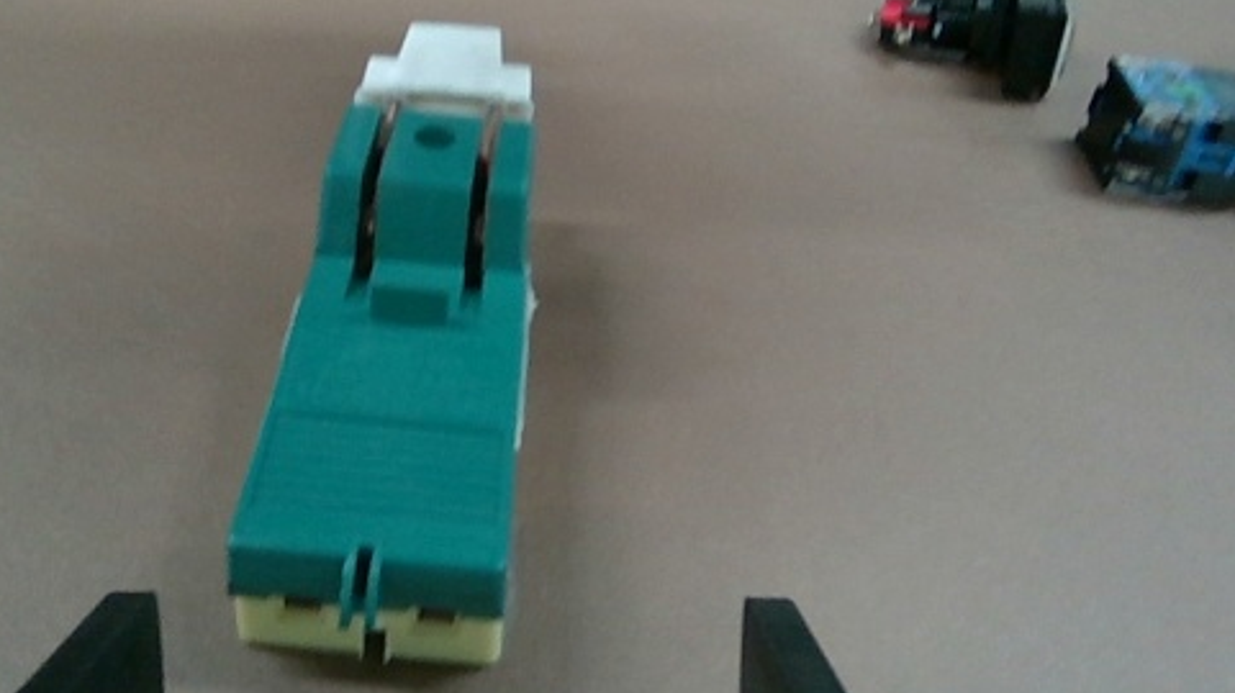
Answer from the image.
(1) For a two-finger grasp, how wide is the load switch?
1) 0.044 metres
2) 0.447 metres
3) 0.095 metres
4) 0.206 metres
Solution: 1)
